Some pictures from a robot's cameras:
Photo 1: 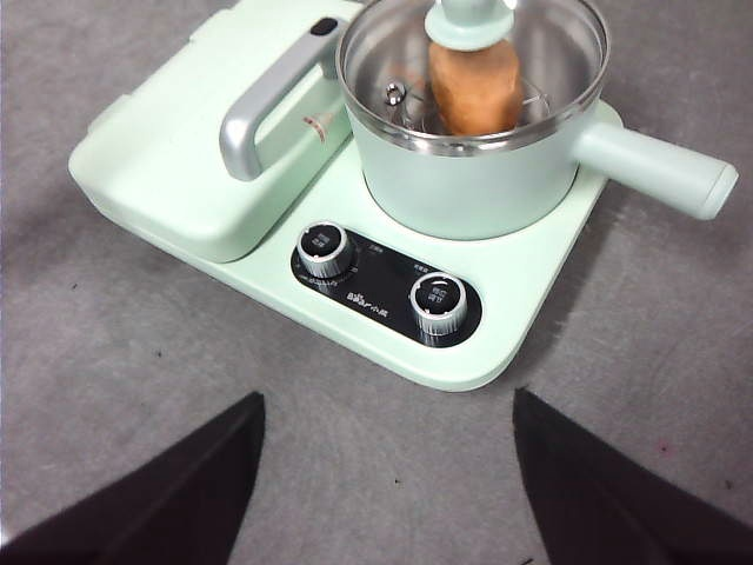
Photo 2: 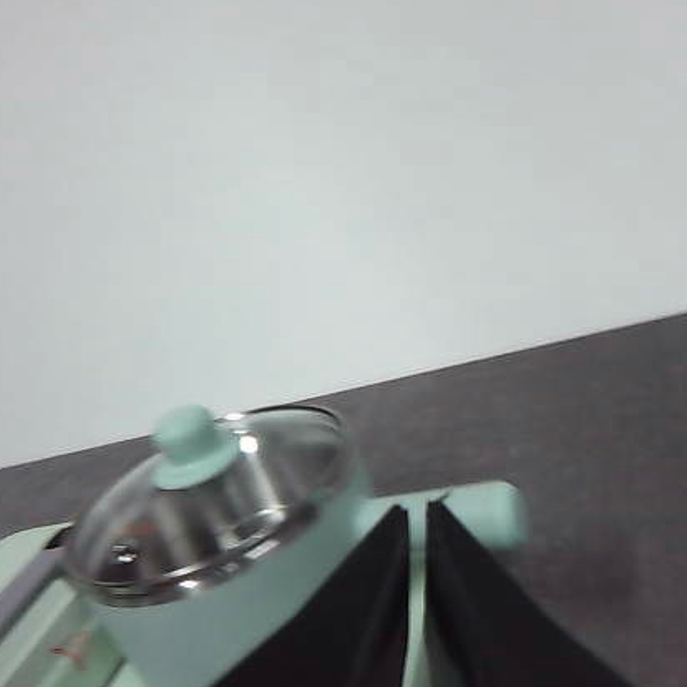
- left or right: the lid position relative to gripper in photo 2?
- left
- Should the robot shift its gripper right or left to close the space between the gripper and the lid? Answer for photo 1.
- right
